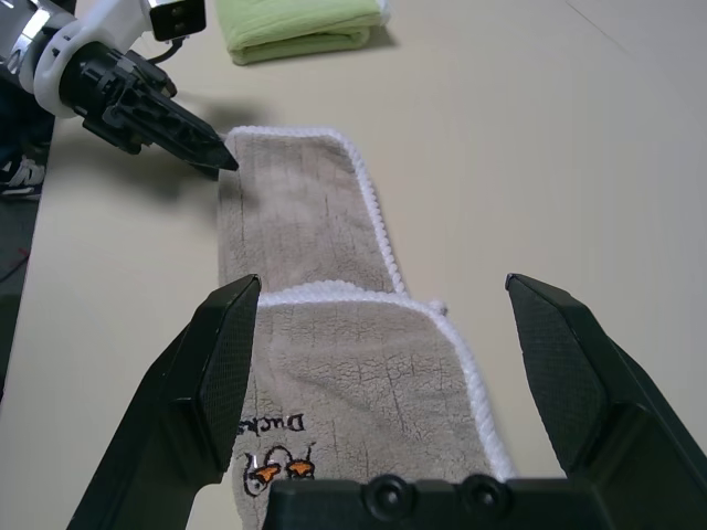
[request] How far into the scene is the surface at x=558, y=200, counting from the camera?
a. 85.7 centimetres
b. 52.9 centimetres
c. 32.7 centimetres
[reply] c. 32.7 centimetres
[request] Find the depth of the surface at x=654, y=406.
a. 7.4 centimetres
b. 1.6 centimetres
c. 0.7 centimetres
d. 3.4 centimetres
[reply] a. 7.4 centimetres
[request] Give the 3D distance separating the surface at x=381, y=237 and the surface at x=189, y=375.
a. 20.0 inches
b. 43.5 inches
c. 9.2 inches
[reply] c. 9.2 inches
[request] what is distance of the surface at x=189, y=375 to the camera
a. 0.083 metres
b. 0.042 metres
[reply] a. 0.083 metres
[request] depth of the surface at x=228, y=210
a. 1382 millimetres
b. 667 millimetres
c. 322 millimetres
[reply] c. 322 millimetres
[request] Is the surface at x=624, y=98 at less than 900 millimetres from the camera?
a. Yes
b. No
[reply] a. Yes
